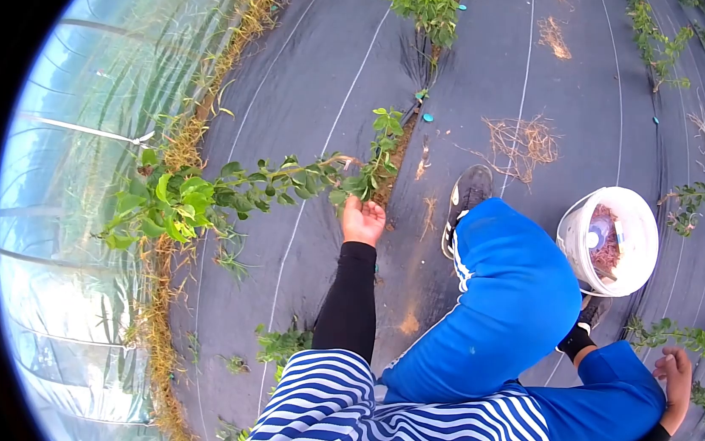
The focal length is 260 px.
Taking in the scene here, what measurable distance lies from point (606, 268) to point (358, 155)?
2.520ft

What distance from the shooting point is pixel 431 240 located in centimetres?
68.1

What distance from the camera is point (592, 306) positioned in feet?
1.472

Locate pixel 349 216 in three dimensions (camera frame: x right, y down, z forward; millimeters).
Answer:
(-5, -8, 506)

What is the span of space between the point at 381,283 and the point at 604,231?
23.61 inches

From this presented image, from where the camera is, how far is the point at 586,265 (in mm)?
368

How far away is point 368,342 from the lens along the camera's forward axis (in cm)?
38.2

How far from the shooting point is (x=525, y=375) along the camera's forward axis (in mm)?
534

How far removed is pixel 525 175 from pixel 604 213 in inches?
10.18

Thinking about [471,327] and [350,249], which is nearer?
[471,327]

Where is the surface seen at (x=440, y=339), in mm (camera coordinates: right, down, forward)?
(108, 151, 293)

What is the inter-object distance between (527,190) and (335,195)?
1.717 ft

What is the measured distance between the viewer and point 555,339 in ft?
0.645

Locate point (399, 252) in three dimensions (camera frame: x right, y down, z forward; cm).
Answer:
(13.0, 8.7, 71.4)

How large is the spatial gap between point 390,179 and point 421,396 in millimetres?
560

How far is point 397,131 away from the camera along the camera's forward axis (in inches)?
17.54

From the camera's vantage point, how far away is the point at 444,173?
67.6 centimetres

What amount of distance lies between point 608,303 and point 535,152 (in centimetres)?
49.2

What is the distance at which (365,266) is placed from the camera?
44.3 centimetres

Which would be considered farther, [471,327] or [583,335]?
[583,335]
